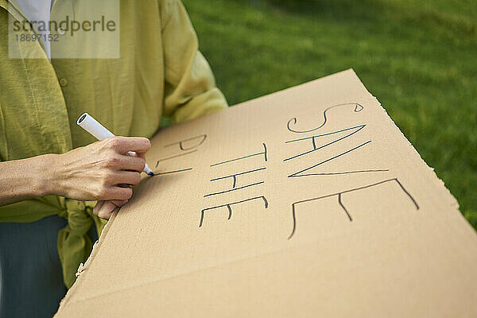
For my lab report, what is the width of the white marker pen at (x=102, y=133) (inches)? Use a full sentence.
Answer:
The white marker pen at (x=102, y=133) measures 0.7 in across.
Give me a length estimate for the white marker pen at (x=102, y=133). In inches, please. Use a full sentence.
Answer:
Taking its longest dimension, the white marker pen at (x=102, y=133) measures about 4.9 in.
